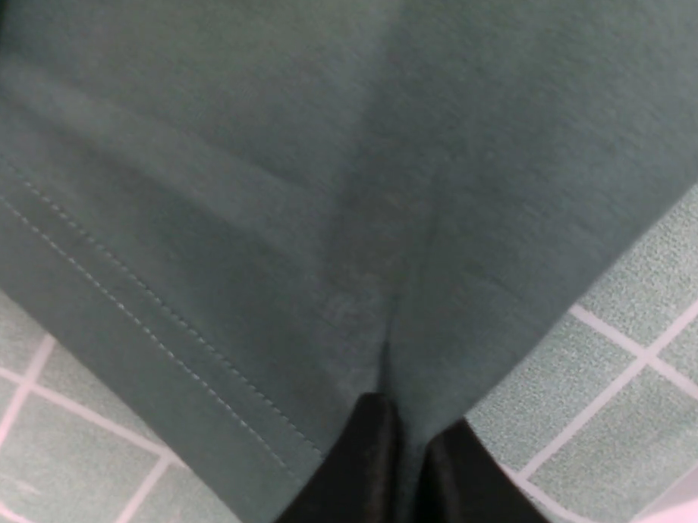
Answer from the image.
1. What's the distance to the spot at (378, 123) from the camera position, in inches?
It's roughly 4.9 in from the lens.
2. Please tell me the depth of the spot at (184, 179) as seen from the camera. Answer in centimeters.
It's 13.6 cm away.
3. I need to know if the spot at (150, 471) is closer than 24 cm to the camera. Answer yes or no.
Yes
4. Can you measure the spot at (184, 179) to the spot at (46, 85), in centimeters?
I get 3.5 cm.
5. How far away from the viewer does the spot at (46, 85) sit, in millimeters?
Roughly 142 mm.
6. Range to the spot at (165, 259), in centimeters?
It's roughly 14.0 cm from the lens.
